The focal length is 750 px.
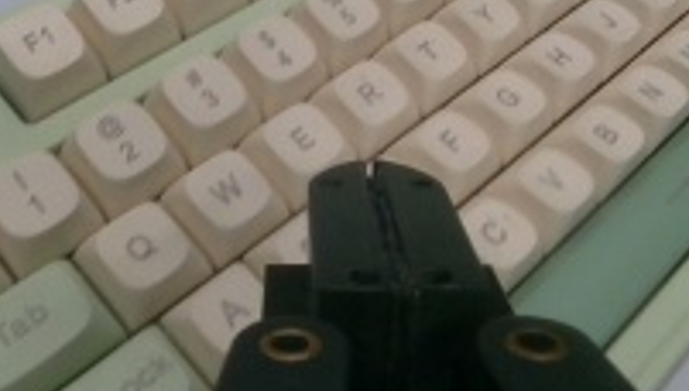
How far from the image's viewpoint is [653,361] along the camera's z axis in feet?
0.463

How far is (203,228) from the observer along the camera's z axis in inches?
5.19

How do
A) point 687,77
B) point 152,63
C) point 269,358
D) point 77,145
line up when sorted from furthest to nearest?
point 687,77
point 152,63
point 77,145
point 269,358

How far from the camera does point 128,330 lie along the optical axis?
125 millimetres

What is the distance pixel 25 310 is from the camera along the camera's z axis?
4.58 inches

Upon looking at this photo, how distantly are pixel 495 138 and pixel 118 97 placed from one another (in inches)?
3.05

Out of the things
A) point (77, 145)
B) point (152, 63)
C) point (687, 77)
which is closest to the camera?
point (77, 145)

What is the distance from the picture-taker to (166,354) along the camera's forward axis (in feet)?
0.388

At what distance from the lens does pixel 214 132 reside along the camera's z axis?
141 mm

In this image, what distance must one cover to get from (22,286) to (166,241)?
0.081 ft

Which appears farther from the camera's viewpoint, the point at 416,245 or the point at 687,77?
the point at 687,77

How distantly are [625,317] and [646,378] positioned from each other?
0.011 m

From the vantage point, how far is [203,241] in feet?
0.435

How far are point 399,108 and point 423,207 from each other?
0.069 meters

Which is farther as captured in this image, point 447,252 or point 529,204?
point 529,204

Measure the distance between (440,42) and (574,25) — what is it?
0.118 feet

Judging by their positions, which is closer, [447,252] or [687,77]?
[447,252]

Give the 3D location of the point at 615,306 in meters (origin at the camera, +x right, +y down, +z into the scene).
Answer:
(0.050, 0.020, 0.141)

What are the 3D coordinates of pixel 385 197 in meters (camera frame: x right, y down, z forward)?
(0.005, 0.000, 0.090)

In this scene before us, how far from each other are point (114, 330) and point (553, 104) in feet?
0.341

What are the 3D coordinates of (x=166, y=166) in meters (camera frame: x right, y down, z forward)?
(-0.033, -0.005, 0.136)

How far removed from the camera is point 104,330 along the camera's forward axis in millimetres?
121

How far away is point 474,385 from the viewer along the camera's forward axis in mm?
70
